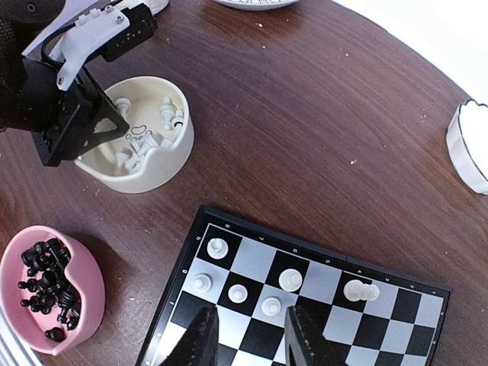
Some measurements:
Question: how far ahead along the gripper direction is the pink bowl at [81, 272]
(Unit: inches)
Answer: Approx. 2.9 inches

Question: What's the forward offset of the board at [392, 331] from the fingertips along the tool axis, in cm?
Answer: Approx. 5.5 centimeters

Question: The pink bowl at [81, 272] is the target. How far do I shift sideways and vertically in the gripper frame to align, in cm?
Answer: 14.5 centimeters left, 5.9 centimeters down

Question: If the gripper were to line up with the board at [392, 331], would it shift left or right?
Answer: Right

